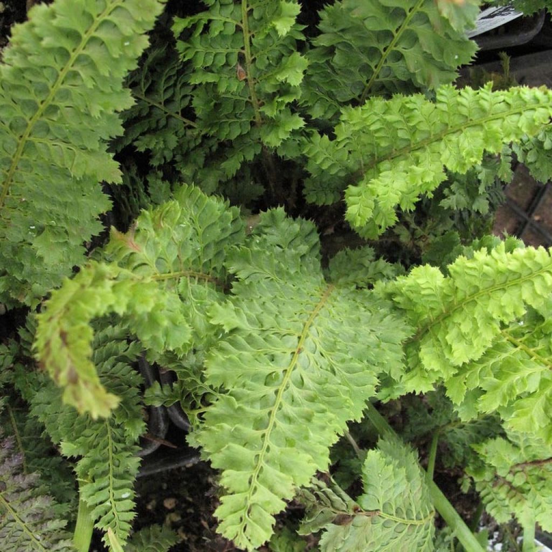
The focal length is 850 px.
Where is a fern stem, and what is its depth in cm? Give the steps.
Location: (164, 109)
Endpoints: (132, 91), (197, 127)
Size in the image = √((197 − 132)² + (127 − 91)²) = 74 px
Physical size ≈ 6.0 cm
Depth = focal length × physical size / size in the image = 850 × 6.0 / 74 = 68.9 cm
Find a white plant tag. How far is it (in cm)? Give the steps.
Location: (493, 19)
Endpoints: (466, 33), (515, 8)
Size in the image = √((515 − 466)² + (33 − 8)²) = 55 px
Physical size ≈ 4.6 cm
Depth = focal length × physical size / size in the image = 850 × 4.6 / 55 = 71.1 cm
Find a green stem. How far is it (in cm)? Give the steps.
Location: (433, 455)
Endpoints: (429, 478), (437, 429)
Size in the image = √((437 − 429)² + (478 − 429)²) = 50 px
Physical size ≈ 4.5 cm
Depth = focal length × physical size / size in the image = 850 × 4.5 / 50 = 76.5 cm
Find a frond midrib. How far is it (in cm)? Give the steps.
Location: (281, 394)
Endpoints: (239, 531), (329, 284)
Size in the image = √((329 − 239)² + (531 − 284)²) = 263 px
Physical size ≈ 18.4 cm
Depth = focal length × physical size / size in the image = 850 × 18.4 / 263 = 59.5 cm
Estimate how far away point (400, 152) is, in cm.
65.7
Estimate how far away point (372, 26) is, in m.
0.624
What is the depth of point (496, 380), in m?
0.623
